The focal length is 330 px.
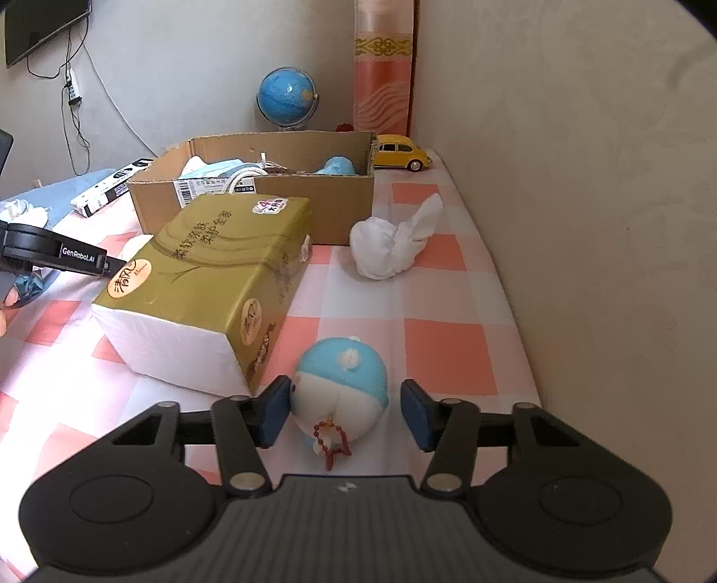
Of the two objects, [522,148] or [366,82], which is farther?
[366,82]

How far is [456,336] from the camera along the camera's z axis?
0.210 metres

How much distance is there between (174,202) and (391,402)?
245mm

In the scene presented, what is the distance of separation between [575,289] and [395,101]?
79.2 centimetres

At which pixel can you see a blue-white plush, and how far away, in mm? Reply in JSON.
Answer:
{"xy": [342, 381], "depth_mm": 122}

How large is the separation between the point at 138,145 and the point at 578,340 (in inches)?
66.59

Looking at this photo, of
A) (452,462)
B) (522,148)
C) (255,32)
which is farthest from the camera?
(255,32)

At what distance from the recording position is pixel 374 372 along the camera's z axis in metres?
0.130

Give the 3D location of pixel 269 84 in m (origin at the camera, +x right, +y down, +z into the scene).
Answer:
(-0.255, -0.734, 0.899)

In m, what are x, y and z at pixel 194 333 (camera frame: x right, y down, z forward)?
(-0.069, 0.012, 0.139)

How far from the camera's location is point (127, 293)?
0.152 meters

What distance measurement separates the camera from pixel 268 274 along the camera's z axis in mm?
178

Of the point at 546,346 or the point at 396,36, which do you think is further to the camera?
the point at 396,36

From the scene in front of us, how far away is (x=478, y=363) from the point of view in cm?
19.5

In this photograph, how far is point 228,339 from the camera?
139 millimetres

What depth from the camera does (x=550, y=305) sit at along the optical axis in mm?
182

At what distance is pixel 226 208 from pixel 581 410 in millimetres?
251

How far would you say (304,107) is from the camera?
0.969 metres
